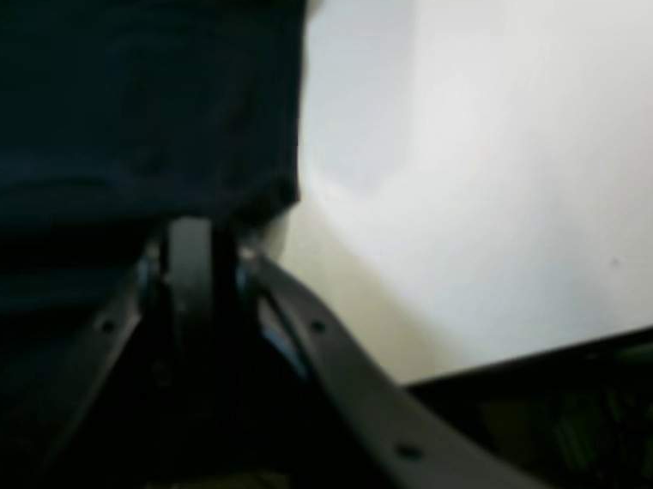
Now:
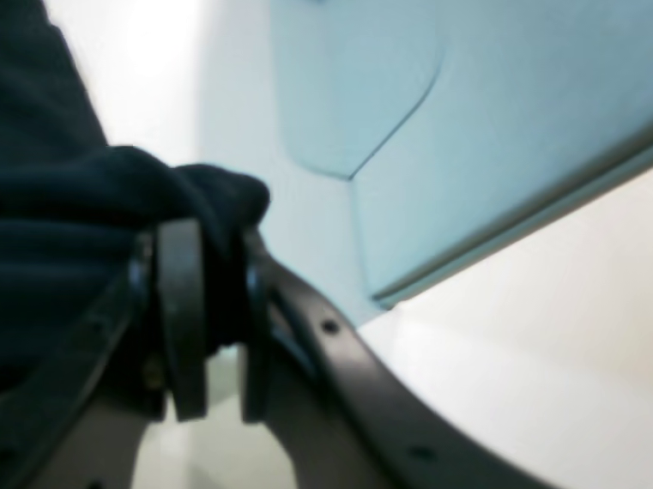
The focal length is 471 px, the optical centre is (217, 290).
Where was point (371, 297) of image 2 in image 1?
out of view
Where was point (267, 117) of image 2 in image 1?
out of view
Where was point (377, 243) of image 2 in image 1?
out of view
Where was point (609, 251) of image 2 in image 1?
out of view
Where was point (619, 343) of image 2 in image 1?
out of view
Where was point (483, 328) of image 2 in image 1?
out of view
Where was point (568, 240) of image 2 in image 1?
out of view
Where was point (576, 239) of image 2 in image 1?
out of view
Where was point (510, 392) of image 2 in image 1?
out of view
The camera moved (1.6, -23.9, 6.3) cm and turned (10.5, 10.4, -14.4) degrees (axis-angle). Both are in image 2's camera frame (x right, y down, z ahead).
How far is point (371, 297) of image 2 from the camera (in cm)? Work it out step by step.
Match in image 1: out of view, so can't triangulate
Depth by eye ≈ 33.6 cm
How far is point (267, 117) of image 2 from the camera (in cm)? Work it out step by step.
Match in image 1: out of view, so can't triangulate
Depth by eye ≈ 37.1 cm
